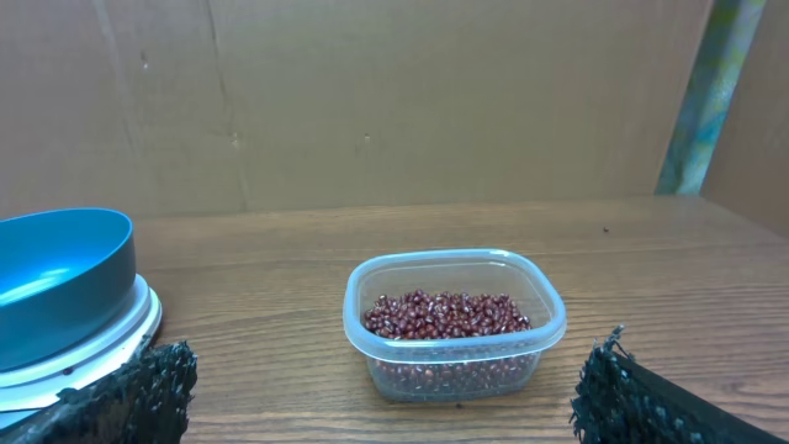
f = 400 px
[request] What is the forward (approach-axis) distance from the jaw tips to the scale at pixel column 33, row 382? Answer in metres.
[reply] About 0.143 metres
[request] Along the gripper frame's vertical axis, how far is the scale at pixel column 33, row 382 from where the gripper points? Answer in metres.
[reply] 0.159 metres down
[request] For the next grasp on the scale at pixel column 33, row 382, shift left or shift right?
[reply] Left
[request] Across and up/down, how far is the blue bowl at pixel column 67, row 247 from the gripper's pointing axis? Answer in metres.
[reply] 0.316 metres left, 0.112 metres down
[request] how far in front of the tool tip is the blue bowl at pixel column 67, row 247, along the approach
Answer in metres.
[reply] About 0.265 metres
